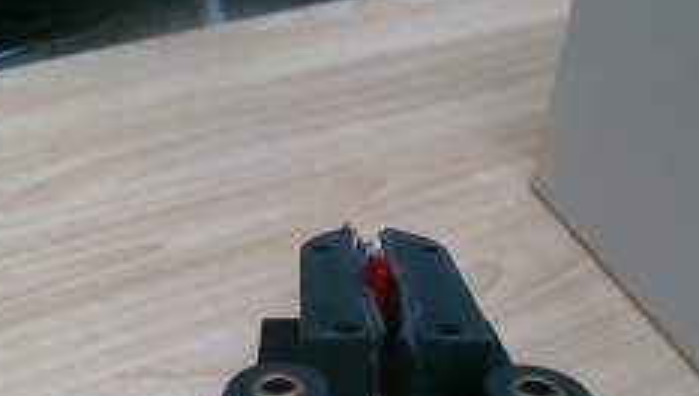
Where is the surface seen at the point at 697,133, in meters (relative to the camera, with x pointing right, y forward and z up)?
(0.098, 0.193, 0.018)

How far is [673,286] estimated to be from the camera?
21.5cm

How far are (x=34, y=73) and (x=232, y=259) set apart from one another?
19.1cm

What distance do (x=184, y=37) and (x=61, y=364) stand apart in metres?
0.231

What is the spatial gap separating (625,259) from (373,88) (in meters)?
0.158

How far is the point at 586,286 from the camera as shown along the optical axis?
9.47 inches

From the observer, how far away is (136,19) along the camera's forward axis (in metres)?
1.586

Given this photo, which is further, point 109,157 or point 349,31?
point 349,31

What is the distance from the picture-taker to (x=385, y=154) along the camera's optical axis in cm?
30.0

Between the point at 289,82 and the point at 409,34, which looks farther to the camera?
the point at 409,34

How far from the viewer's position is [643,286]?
228 mm

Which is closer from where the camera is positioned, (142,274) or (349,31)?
(142,274)

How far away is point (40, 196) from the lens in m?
0.277

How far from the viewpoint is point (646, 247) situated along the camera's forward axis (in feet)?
0.732

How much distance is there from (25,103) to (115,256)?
0.134m

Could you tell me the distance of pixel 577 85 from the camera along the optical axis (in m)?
0.239

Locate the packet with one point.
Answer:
(379, 277)

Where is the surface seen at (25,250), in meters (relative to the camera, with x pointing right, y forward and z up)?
(-0.130, 0.252, -0.021)
